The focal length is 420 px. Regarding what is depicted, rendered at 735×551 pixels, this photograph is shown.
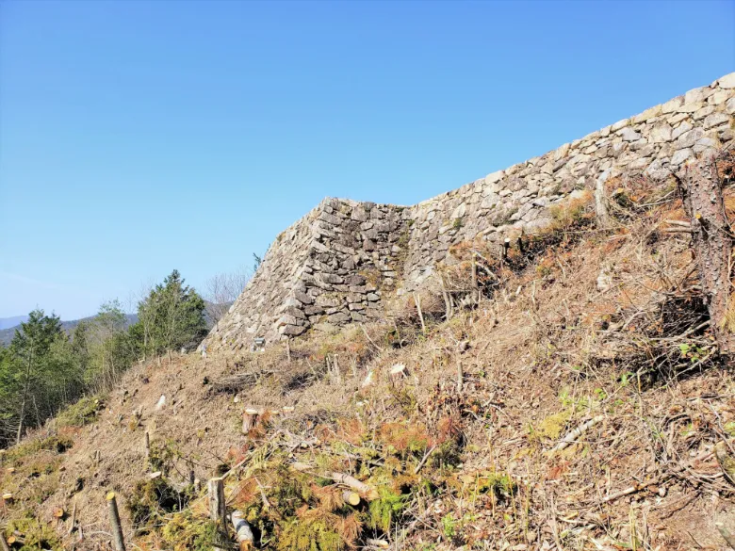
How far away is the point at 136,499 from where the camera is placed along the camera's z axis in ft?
16.5

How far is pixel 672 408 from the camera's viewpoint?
352cm

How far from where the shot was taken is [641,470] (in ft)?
10.6

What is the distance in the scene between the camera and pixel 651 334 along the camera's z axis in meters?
4.21

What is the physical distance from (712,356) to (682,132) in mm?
5965

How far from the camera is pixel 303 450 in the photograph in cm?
509

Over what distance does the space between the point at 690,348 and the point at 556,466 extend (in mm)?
1643

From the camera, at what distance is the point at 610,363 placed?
4.32m

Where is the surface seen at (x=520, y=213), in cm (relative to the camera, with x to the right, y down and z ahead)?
(365, -148, 1008)

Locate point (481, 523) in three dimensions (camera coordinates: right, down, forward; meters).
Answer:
(0.93, 2.03, 3.45)

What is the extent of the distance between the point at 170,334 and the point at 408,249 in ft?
48.2

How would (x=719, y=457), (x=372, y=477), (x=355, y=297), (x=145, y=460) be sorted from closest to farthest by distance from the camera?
(x=719, y=457) < (x=372, y=477) < (x=145, y=460) < (x=355, y=297)

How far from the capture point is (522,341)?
219 inches

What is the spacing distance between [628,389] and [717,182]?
1.96 meters

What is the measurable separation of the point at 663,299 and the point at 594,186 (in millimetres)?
5364

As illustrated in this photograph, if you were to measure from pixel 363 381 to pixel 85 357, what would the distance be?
85.1 ft

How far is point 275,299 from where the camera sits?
12680 millimetres

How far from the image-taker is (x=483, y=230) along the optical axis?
422 inches

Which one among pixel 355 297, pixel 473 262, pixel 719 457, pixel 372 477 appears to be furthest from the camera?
pixel 355 297

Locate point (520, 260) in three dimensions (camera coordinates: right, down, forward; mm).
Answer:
(3005, -296, 8289)

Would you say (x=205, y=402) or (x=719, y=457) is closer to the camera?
(x=719, y=457)

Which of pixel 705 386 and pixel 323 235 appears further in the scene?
pixel 323 235
